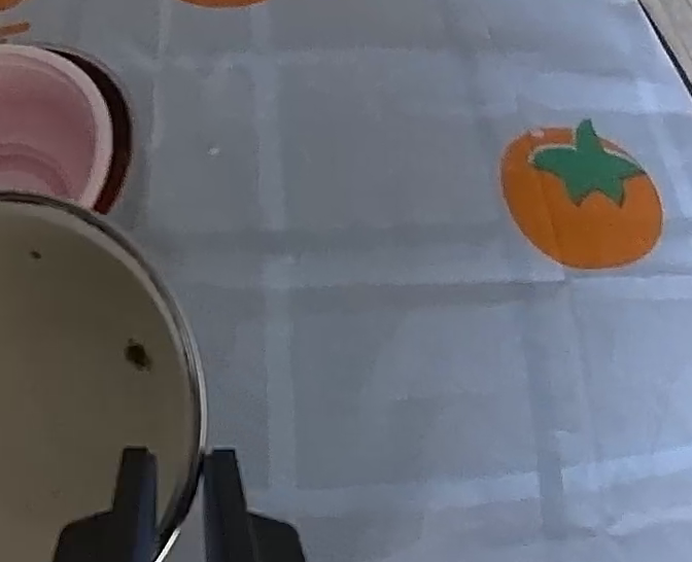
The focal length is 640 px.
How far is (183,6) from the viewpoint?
1.059 ft

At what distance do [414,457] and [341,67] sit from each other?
0.191m

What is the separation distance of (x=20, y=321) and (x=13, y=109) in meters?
0.129

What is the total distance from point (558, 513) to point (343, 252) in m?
0.137

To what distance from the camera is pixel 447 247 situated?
0.269 m

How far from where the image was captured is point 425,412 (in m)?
0.238

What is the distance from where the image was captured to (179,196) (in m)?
0.268

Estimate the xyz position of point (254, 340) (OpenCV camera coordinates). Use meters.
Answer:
(-0.035, 0.023, 0.243)

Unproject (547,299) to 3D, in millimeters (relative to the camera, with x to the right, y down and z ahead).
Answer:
(88, 7, 263)

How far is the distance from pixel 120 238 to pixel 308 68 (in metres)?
0.203

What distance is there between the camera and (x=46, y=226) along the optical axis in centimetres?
13.4

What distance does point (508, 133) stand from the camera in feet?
0.983

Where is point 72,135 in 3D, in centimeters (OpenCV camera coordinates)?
(-10.8, -6.1, 23.3)

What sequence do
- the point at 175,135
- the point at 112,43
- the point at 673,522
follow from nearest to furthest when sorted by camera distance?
1. the point at 673,522
2. the point at 175,135
3. the point at 112,43

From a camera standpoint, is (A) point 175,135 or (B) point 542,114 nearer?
(A) point 175,135

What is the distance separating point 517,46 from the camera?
0.328 metres

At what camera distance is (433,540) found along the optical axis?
21.7 centimetres

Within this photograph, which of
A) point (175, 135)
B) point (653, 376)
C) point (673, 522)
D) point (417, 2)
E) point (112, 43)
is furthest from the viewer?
point (417, 2)

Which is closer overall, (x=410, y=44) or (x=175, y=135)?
(x=175, y=135)

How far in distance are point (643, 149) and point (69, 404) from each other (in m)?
0.298

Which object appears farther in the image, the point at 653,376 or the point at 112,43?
the point at 112,43

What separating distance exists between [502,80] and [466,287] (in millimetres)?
123

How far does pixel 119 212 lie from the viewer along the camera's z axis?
0.262 metres
